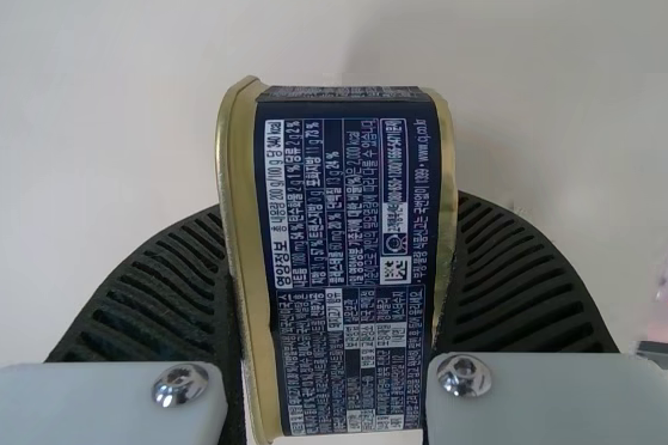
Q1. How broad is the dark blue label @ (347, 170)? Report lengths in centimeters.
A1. roughly 3.4 cm

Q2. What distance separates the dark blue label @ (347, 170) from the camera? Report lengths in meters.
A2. roughly 0.089 m

